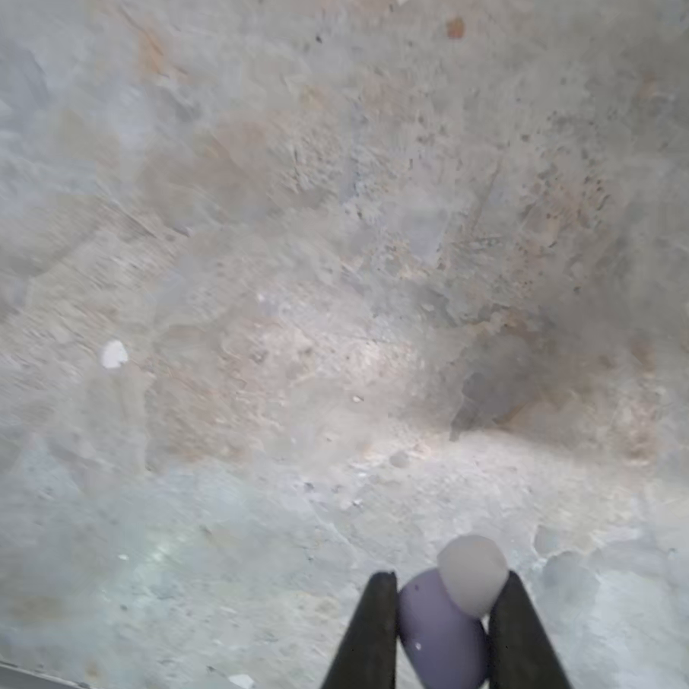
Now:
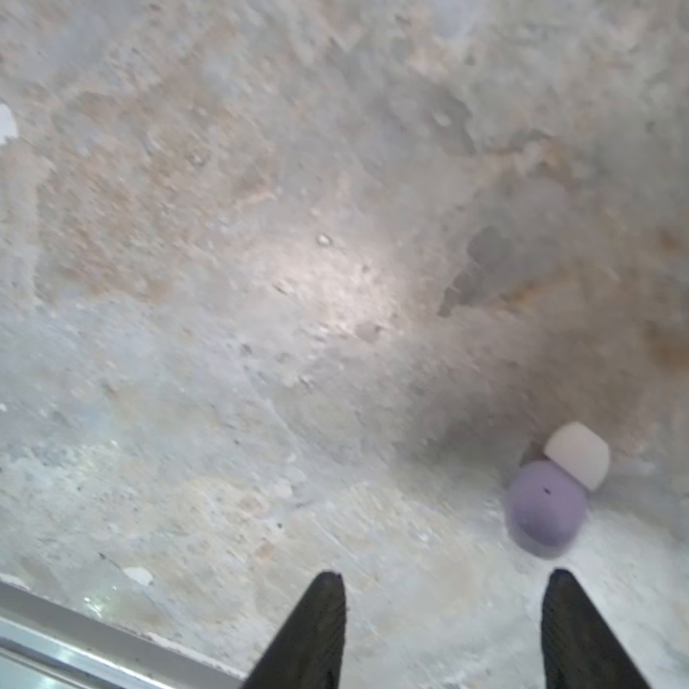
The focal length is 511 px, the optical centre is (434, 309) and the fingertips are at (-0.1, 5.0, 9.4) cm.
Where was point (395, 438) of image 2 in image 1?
[433, 538]
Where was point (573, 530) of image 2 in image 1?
[586, 590]
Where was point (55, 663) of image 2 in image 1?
out of view
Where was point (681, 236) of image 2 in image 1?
[616, 359]
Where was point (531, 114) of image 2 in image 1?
[490, 294]
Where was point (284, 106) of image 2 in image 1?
[315, 313]
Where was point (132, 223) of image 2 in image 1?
[215, 408]
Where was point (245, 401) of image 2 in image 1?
[312, 526]
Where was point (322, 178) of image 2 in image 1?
[350, 357]
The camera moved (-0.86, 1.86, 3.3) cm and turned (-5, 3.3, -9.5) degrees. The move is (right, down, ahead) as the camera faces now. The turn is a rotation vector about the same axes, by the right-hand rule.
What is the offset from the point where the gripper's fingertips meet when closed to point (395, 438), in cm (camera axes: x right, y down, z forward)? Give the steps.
In image 1: (433, 538)
Lens distortion: small, but non-square pixels can throw off triangulation
Estimated depth ≈ 11.2 cm
Right of the camera ≈ -0.8 cm
Down from the camera ≈ 2.6 cm
Offset = (right, down, depth) - fingertips = (-0.8, 2.6, 11.2) - (-0.1, 5.0, 9.4) = (-0.7, -2.4, 1.8) cm
Between the fingers? no
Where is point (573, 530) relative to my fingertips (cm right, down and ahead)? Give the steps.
In image 1: (586, 590)
Lens distortion: small
With the camera's turn undone = (586, 590) rotated by (5, -3.3, 9.5) degrees = (507, 549)
Shift in x = 507 - 573 = -66 px
Pixels from centre = 507 - 434 = 73 px
Depth = (focal length * move right - pixels from centre * move ahead) / shift = (511 * (-0.86) - 73 * 3.3) / (-66) = (-439.46 - 240.9) / (-66) = -680.36 / (-66) = 10.3 cm
Right of the camera ≈ 2.8 cm
Down from the camera ≈ 4.1 cm
Offset = (right, down, depth) - fingertips = (2.8, 4.1, 10.3) - (-0.1, 5.0, 9.4) = (2.9, -0.9, 0.9) cm
Between the fingers? maybe
